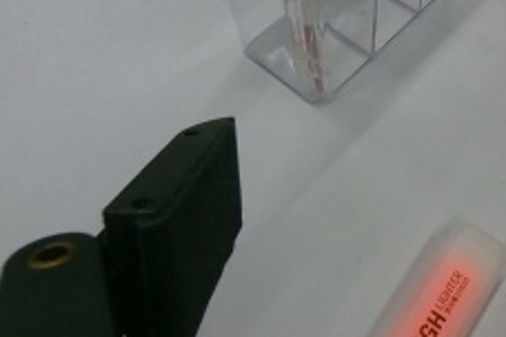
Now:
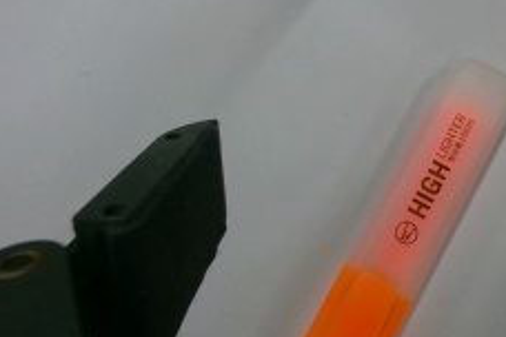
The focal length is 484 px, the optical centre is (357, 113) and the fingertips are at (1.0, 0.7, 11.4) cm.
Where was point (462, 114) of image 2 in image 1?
[459, 271]
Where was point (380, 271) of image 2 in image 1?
out of view
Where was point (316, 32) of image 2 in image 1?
[343, 181]
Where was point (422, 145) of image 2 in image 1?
[424, 294]
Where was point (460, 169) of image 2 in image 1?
[455, 319]
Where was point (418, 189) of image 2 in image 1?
[416, 335]
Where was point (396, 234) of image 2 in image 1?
out of view
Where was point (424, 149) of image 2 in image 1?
[426, 297]
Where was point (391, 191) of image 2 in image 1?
[394, 332]
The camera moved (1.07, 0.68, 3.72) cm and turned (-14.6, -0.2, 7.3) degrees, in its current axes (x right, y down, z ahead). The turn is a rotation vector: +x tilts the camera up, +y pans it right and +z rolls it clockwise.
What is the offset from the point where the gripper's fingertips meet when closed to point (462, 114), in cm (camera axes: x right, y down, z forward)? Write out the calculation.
Same point in image 1: (459, 271)
Lens distortion: small, but the shift is too small to rely on once the turn is undone
Depth ≈ 16.1 cm
Right of the camera = (x - centre x) × depth / focal length = (462 - 357) × 16.1 / 484 = 3.5 cm
Down from the camera = (y - centre y) × depth / focal length = (114 - 113) × 16.1 / 484 = 0.0 cm
Offset = (right, down, depth) - fingertips = (3.5, 0.0, 16.1) - (1.0, 0.7, 11.4) = (2.5, -0.7, 4.7) cm
Between the fingers? no
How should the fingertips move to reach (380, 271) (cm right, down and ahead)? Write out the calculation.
Same point in image 1: out of view, so can't triangulate
Depth ≈ 14.8 cm
Right of the camera = (x - centre x) × depth / focal length = (380 - 357) × 14.8 / 484 = 0.7 cm
Down from the camera = (y - centre y) × depth / focal length = (271 - 113) × 14.8 / 484 = 4.8 cm
Offset = (right, down, depth) - fingertips = (0.7, 4.8, 14.8) - (1.0, 0.7, 11.4) = (-0.3, 4.1, 3.4) cm
Between the fingers? no
